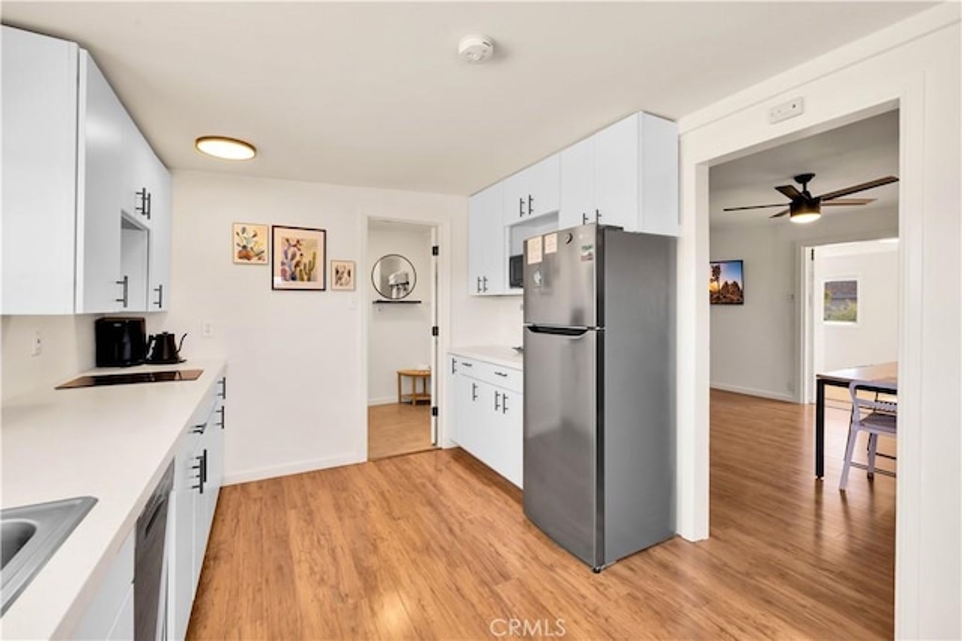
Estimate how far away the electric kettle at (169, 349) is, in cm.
285.0
